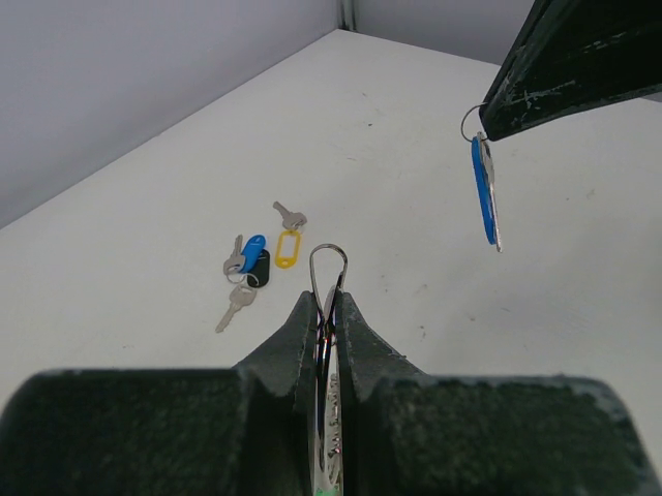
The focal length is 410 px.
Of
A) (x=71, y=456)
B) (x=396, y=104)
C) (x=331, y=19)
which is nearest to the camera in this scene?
(x=71, y=456)

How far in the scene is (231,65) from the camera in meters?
0.667

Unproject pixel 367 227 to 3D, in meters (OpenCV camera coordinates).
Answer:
(0.038, -0.025, 0.421)

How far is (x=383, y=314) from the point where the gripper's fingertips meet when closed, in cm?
21.1

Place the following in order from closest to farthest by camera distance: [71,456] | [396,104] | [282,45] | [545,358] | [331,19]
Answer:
[71,456], [545,358], [396,104], [282,45], [331,19]

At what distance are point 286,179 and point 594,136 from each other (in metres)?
0.362

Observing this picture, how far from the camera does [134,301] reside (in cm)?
40.0

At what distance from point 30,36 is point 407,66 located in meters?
0.496

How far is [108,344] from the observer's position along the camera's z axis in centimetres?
37.1

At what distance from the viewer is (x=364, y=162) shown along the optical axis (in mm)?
490

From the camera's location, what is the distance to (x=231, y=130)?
57.8 cm

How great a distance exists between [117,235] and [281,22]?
47.5 centimetres

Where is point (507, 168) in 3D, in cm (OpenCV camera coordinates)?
(19.6, -9.3, 45.0)

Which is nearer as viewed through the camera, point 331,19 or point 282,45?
point 282,45

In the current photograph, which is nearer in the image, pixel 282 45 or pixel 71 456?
pixel 71 456

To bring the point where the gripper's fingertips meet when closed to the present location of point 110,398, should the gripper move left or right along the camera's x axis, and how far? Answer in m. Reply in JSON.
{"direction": "left", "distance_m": 0.018}

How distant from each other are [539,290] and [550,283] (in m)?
0.013

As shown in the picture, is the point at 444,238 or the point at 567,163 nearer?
the point at 444,238

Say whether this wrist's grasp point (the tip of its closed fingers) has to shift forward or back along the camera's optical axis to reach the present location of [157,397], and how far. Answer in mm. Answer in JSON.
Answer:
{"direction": "back", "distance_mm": 116}

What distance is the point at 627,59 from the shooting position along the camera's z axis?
14.3cm

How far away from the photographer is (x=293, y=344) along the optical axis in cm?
9.3

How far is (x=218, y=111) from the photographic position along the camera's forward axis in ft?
2.032

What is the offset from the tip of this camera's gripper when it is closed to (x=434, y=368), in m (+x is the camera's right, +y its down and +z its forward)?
(0.081, 0.073, 0.167)

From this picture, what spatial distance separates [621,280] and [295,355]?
0.360 m

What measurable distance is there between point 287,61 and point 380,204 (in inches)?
15.79

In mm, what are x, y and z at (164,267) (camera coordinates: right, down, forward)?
(-175, 16, 424)

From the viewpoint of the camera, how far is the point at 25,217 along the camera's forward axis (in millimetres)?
514
